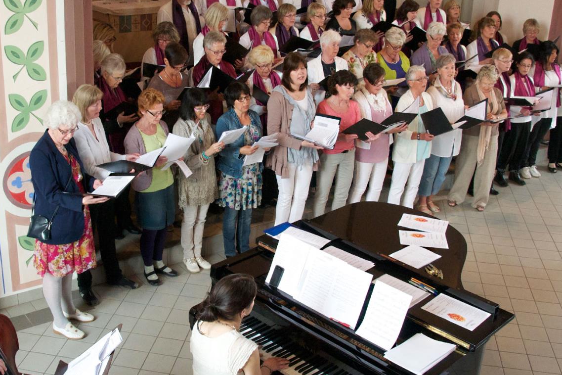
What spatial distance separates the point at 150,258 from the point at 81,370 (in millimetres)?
2717

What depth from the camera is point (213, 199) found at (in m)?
5.54

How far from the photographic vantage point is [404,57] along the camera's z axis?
280 inches

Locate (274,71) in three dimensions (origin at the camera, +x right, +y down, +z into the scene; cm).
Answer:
(-6, -100, 633)

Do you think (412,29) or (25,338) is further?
(412,29)

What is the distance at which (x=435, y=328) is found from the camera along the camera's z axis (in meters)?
3.40

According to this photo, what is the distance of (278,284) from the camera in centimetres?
357

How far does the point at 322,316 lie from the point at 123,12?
259 inches

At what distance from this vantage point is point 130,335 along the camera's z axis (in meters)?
4.88

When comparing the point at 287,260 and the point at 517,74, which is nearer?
the point at 287,260

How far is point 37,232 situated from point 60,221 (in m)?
0.15

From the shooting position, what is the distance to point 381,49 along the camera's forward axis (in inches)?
287

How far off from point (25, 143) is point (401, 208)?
250 centimetres

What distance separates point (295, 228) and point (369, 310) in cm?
106

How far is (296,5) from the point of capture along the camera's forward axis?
8.35 m

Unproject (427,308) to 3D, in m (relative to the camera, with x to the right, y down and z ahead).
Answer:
(0.71, 0.59, 3.57)

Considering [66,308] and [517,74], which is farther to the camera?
[517,74]

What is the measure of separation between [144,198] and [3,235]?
3.25 ft

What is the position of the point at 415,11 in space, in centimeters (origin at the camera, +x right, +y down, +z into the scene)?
(147, -193, 805)

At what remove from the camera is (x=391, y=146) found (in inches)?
276

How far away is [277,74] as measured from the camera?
630 cm

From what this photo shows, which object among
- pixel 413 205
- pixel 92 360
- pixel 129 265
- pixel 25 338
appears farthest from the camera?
pixel 413 205

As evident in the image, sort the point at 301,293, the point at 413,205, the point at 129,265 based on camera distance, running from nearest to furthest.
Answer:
the point at 301,293, the point at 129,265, the point at 413,205
